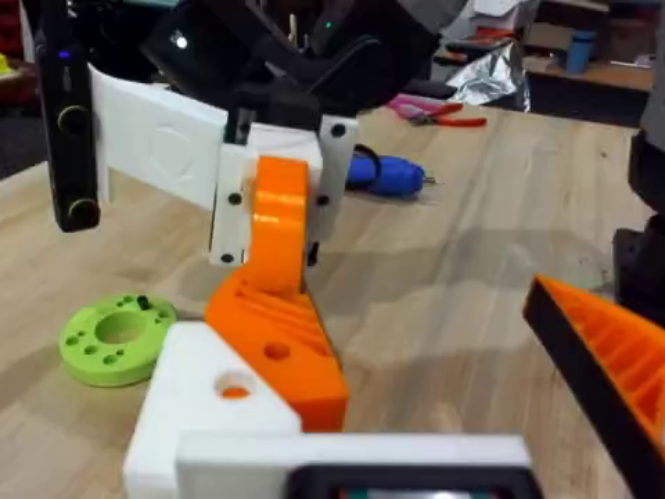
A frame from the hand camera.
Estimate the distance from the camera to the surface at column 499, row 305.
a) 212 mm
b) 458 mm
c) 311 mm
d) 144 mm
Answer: b) 458 mm
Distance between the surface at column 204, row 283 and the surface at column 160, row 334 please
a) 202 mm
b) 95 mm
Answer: b) 95 mm
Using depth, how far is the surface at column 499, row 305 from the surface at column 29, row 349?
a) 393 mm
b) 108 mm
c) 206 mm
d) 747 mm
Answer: a) 393 mm
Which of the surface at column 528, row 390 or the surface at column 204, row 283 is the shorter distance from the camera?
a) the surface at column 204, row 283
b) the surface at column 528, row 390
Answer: b) the surface at column 528, row 390
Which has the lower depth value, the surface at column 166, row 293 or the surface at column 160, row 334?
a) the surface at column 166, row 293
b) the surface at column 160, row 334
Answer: b) the surface at column 160, row 334
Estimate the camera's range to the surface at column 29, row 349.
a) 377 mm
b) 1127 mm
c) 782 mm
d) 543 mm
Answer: a) 377 mm
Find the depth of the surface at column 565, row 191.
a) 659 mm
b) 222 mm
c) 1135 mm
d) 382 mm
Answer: a) 659 mm
